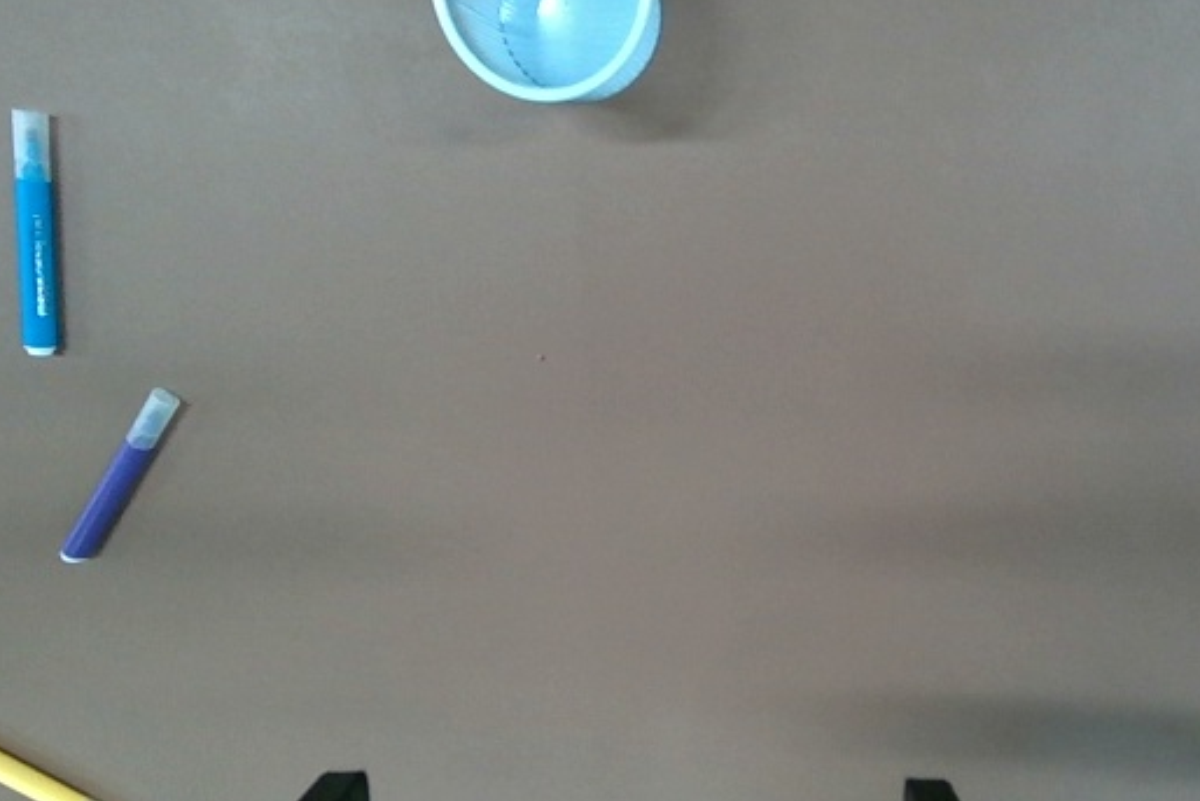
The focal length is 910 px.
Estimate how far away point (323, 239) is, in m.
0.494
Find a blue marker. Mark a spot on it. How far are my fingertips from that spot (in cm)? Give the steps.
Where the fingertips would meet: pixel (646, 797), depth ~ 16.4 cm
Blue marker: pixel (29, 124), depth ~ 47.7 cm
Forward = object depth - fingertip depth = 47.7 - 16.4 = 31.3 cm
Right of the fingertips ~ -35.0 cm
Down from the fingertips ~ -24.3 cm
Straight-line distance = sqrt(forward**2 + right**2 + down**2) = sqrt(31.3**2 + (-35.0)**2 + (-24.3)**2) = 52.9 cm
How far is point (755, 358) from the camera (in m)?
0.506
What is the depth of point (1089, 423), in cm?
51.0
